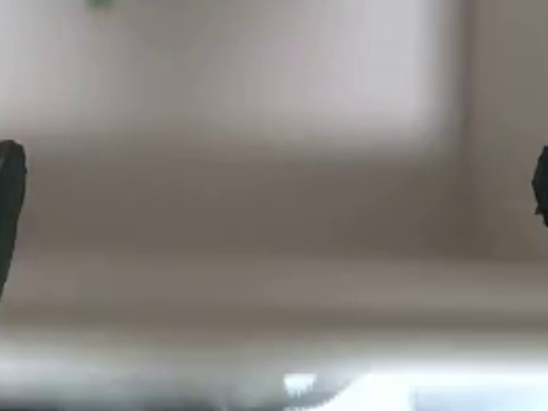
(1) What is the distance between the surface at (63,40) and the surface at (376,253), measured point to point? In mm, please. Number only.
Solution: 226
(2) What is the distance between the surface at (7,82) and the surface at (292,195), measured point to point? In mm, please. Number only.
Solution: 186
(3) What is the distance between the surface at (163,11) and the surface at (284,26), measured point to point? In mm, please. Number only.
Solution: 73
(4) What is the depth value of the surface at (7,82)? In mm, please. Number only.
Solution: 399
